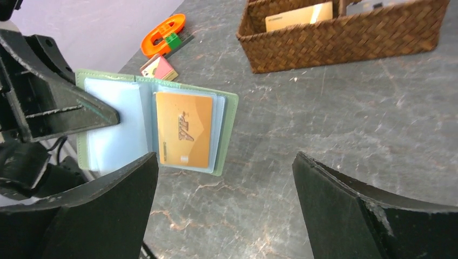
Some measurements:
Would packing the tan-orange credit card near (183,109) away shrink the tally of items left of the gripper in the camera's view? yes
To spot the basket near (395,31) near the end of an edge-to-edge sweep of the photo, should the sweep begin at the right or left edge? left
